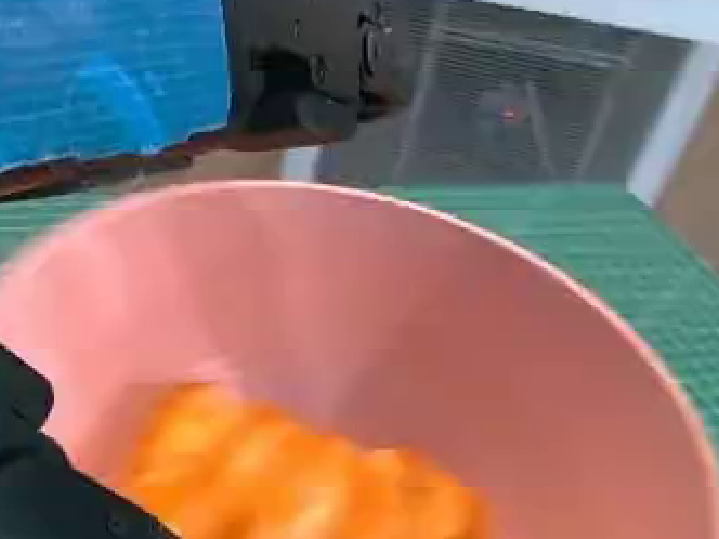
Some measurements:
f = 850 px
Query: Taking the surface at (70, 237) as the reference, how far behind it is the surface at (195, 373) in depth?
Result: 55 mm
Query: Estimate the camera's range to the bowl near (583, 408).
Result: 281 mm
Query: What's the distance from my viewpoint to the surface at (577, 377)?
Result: 285 mm
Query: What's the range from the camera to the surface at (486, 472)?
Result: 297 mm
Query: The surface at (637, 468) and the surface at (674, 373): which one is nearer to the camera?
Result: the surface at (637, 468)
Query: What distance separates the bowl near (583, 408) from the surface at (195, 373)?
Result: 126 mm
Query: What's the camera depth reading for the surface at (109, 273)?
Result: 248 mm
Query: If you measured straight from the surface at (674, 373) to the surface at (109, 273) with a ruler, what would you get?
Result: 285 mm
